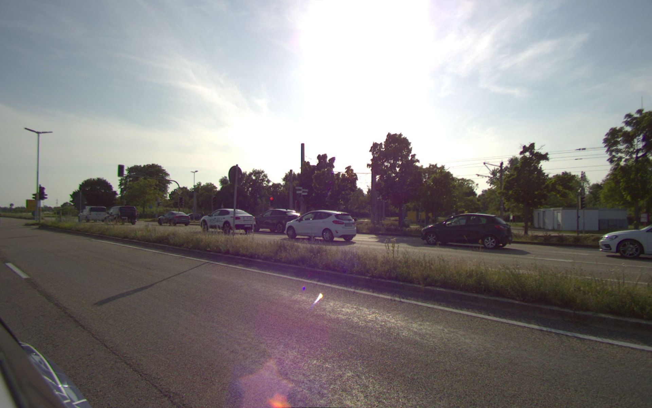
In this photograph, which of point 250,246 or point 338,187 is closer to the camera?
point 250,246

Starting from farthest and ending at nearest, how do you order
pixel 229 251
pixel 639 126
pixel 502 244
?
pixel 639 126 > pixel 502 244 > pixel 229 251

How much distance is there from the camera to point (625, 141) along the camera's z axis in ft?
56.4

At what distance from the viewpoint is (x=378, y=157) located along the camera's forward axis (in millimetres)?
30013

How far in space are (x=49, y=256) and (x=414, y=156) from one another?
25.0 meters

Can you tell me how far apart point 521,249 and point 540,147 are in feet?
36.6

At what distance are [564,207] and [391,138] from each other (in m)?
26.2

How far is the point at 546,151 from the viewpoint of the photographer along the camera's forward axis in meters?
22.3

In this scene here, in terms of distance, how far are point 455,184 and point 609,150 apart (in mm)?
8132

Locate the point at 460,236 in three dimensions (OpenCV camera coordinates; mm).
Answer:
(6057, 1423, 14661)

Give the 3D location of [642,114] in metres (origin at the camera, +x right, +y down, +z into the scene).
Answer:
(15.25, -4.06, 16.07)

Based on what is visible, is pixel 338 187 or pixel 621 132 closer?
pixel 621 132

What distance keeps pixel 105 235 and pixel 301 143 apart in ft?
99.8

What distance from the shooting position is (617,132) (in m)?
17.2

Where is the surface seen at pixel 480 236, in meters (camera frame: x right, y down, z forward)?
(6.66, 1.37, 14.18)

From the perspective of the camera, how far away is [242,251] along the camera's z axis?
9.02 meters

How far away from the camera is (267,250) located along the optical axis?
8.73 meters

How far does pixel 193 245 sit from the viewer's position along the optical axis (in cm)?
1084

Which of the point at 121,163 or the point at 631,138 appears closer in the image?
the point at 631,138

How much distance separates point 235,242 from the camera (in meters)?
9.98

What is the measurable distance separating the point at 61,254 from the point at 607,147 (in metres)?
23.8

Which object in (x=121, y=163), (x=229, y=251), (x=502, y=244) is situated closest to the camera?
(x=229, y=251)

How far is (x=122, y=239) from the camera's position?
14.4m
